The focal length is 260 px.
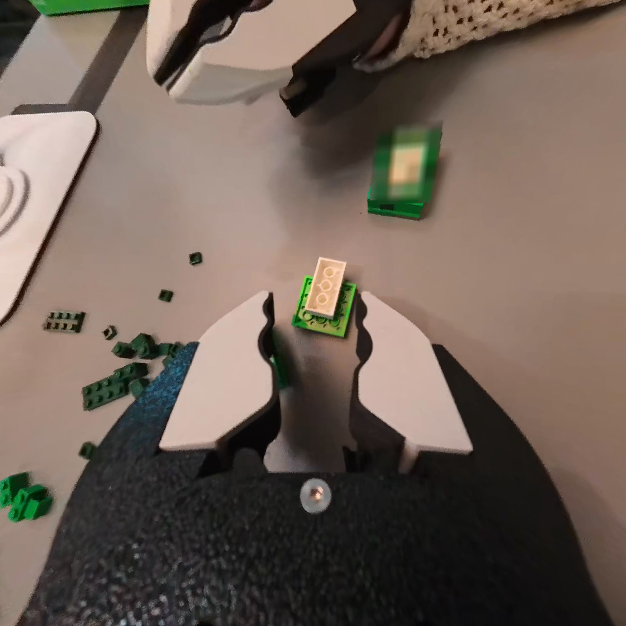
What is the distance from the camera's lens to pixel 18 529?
0.540 feet

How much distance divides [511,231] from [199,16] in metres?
0.182

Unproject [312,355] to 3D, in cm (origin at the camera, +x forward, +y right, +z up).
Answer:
(15.5, 0.0, -2.5)

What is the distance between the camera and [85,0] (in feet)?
1.005

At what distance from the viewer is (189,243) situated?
196mm

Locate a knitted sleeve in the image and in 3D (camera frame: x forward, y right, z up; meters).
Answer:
[508,23], at (0.174, 0.130, 0.192)

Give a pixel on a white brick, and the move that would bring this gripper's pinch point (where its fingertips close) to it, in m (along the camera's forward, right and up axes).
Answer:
[325,288], offset (0.005, 0.006, 0.005)

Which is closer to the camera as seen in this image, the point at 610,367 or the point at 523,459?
the point at 523,459

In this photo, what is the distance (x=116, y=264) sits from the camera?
0.206 m

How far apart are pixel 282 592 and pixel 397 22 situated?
250 mm

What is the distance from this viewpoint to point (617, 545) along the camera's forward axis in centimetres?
10.7

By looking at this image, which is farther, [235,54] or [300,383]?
[300,383]

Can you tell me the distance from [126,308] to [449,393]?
21.3 cm

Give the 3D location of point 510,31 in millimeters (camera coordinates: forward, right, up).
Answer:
(182, 137, 196)

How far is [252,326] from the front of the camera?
0.101 m

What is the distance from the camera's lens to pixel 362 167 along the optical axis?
181mm

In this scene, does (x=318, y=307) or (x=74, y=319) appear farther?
(x=74, y=319)

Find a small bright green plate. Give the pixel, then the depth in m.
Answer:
(320, 325), 0.154 m

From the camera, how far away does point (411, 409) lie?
0.070m

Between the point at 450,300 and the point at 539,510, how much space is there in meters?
0.110
